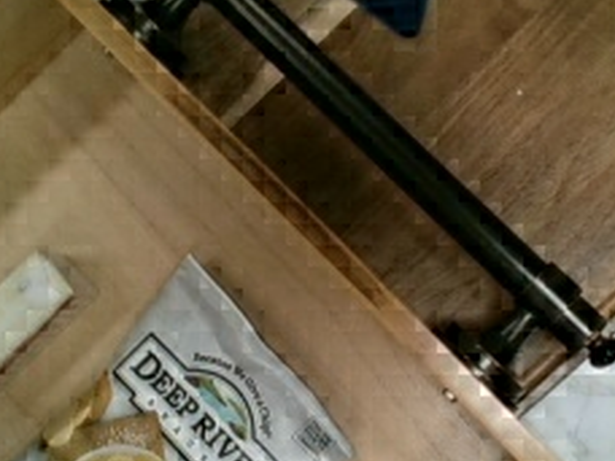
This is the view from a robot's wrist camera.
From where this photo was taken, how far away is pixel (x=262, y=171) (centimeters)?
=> roughly 37.2 centimeters
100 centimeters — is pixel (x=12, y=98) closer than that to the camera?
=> yes
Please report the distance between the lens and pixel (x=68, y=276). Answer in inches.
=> roughly 17.4 inches
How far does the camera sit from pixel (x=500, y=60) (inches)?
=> roughly 17.5 inches
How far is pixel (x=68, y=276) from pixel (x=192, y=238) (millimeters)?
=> roughly 66 millimeters
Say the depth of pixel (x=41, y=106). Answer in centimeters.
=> roughly 47.1 centimeters
